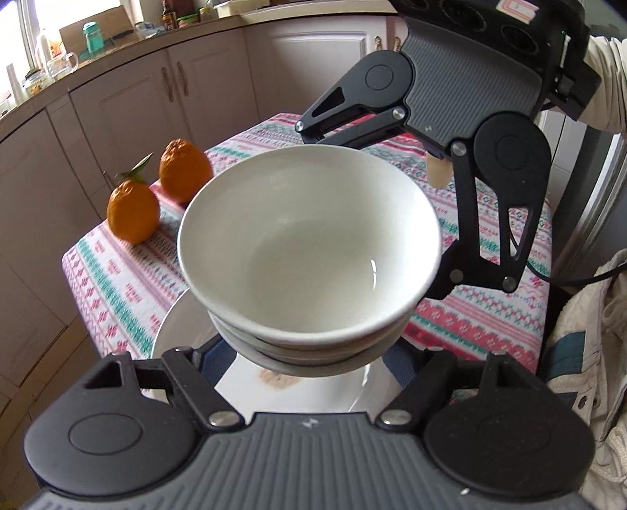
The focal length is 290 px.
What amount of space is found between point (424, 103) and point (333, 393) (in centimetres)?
19.7

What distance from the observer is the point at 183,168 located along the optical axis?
349mm

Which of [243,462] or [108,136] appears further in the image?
[108,136]

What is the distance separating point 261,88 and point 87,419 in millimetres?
1342

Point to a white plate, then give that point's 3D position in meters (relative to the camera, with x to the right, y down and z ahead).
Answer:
(184, 330), at (-0.100, 0.053, 0.214)

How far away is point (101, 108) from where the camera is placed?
64.1 centimetres

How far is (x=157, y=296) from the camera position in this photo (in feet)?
0.922

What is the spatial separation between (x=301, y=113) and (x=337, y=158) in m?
1.103

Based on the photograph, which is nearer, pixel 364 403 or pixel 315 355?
pixel 315 355

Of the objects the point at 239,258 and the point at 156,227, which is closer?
the point at 239,258

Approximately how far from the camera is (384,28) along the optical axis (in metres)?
0.652

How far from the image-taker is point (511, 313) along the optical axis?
22.7cm

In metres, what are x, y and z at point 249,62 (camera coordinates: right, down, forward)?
(-0.264, -0.869, 1.030)

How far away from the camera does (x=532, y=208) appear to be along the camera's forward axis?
10.3 centimetres

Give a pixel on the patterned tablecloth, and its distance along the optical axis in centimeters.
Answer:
(118,283), 29.8 centimeters

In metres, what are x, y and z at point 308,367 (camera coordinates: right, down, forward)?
(-0.001, 0.040, 0.107)

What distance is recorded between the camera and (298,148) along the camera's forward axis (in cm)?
14.8

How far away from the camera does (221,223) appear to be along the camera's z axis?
0.138m

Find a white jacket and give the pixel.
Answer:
(588, 334)

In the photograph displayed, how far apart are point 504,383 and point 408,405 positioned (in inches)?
1.83
